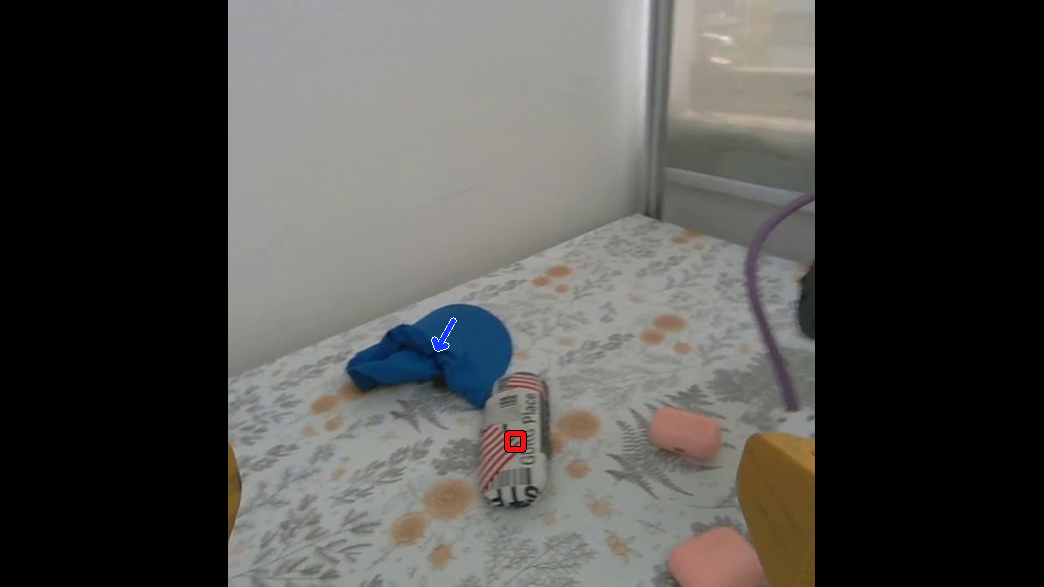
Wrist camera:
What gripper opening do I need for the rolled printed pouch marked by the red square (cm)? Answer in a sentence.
The real width of the rolled printed pouch marked by the red square is roughly 6.6 cm.
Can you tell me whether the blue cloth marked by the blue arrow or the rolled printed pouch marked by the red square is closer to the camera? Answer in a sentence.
Checking the blue cloth marked by the blue arrow against the rolled printed pouch marked by the red square, the one with less depth is the rolled printed pouch.
